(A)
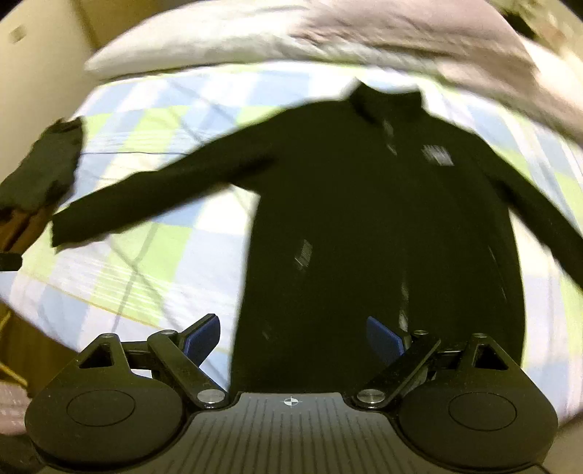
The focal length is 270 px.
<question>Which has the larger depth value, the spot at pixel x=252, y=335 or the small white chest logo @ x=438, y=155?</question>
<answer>small white chest logo @ x=438, y=155</answer>
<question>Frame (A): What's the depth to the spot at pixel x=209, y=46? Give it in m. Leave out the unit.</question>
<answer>0.590</answer>
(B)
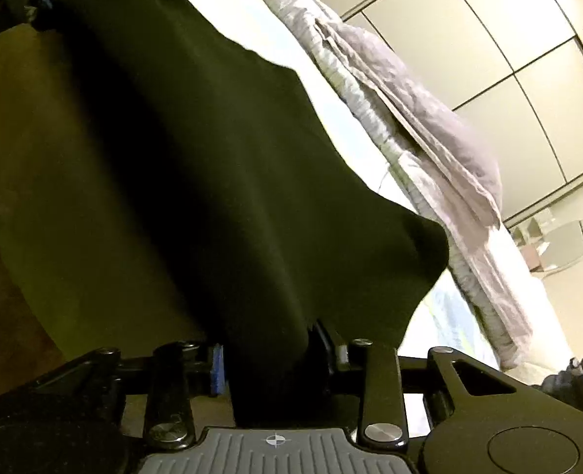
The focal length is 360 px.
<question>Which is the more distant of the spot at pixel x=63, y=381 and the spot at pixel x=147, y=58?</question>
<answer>spot at pixel x=147, y=58</answer>
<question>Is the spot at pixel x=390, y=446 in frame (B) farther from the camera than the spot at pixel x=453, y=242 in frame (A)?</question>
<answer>no</answer>
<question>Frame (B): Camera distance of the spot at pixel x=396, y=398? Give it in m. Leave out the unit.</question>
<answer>0.070</answer>
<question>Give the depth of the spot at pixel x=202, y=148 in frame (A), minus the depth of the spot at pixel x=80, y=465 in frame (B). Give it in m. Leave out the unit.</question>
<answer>0.395</answer>
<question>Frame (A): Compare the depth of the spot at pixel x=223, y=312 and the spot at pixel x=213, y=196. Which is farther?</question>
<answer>spot at pixel x=213, y=196</answer>
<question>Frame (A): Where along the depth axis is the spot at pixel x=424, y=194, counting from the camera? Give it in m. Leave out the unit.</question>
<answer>0.377</answer>
